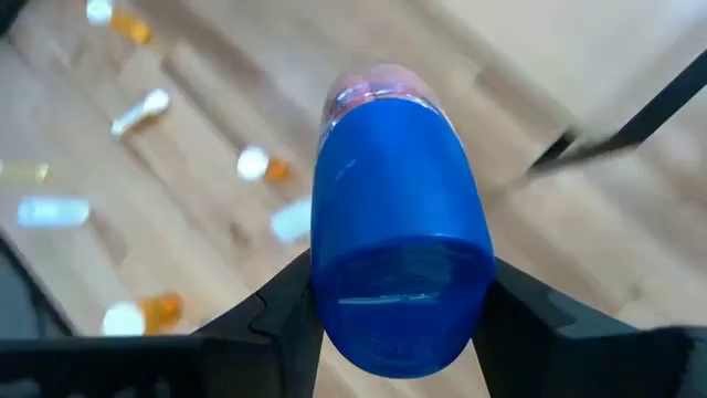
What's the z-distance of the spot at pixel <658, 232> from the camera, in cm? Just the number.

32.8

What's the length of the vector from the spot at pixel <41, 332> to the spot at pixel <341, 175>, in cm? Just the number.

58.6

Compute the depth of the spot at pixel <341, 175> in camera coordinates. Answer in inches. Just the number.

3.3

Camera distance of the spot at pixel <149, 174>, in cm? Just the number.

42.8

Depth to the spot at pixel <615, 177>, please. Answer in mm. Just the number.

335

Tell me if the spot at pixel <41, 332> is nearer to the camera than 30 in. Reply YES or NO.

YES.

